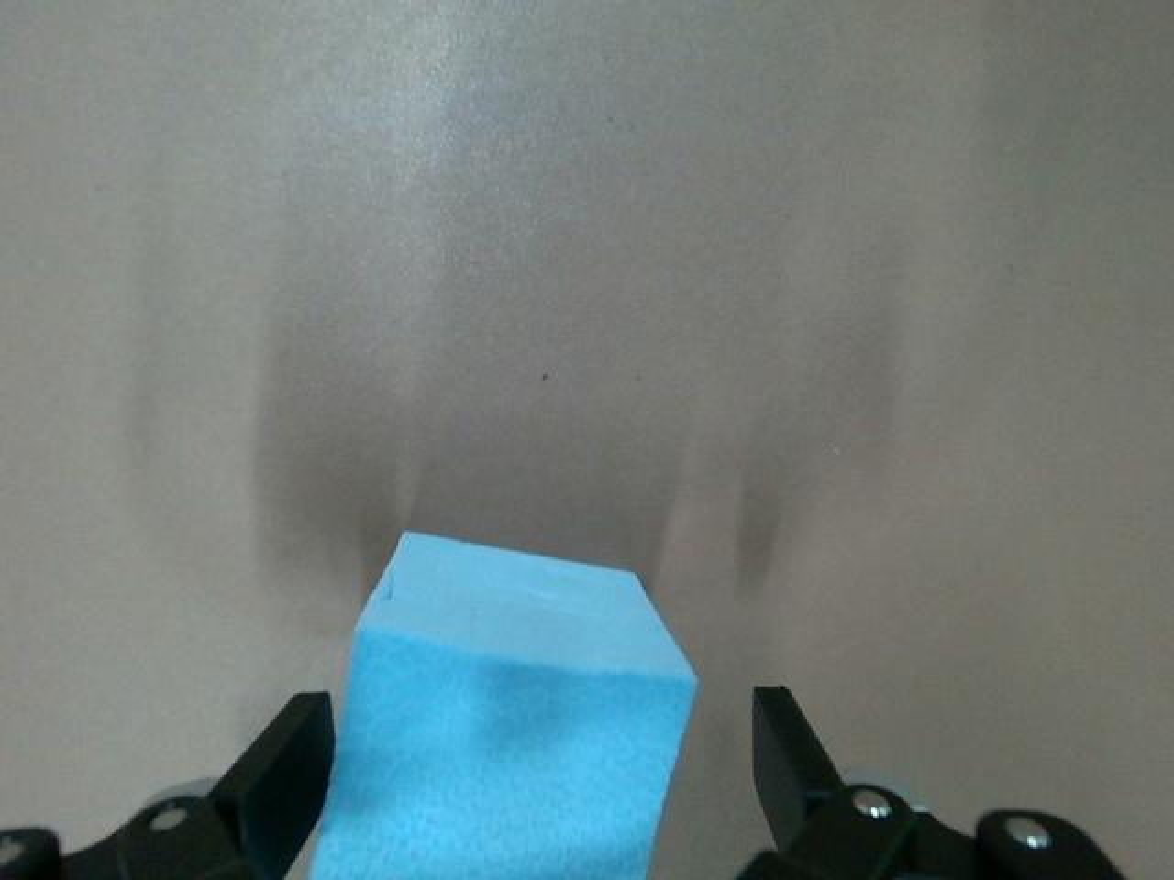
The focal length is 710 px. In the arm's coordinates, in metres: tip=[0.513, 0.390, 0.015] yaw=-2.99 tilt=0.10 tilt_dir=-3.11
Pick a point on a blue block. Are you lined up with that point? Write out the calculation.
Blue block: pixel (520, 688)
Where the gripper would land: (544, 701)
Gap right in the image ~ -0.005 m
Gap up in the image ~ 0.024 m
Image right, in the arm's axes = (cos(yaw), sin(yaw)) = (cos(-2.99), sin(-2.99)) = (-0.989, -0.151)
Image up, in the arm's axes = (-sin(yaw), cos(yaw)) = (0.151, -0.989)
Move = gap right * image right + gap up * image up = -0.005 * (-0.989, -0.151) + 0.024 * (0.151, -0.989) = (0.009, -0.023) m
Target = tip + move = (0.513, 0.390) + (0.009, -0.023) = (0.522, 0.367) m
Length of the move = sqrt(0.009**2 + (-0.023)**2) = 0.025 m
Lined up (within 0.02 m)? 0.025 >= 0.02, so no
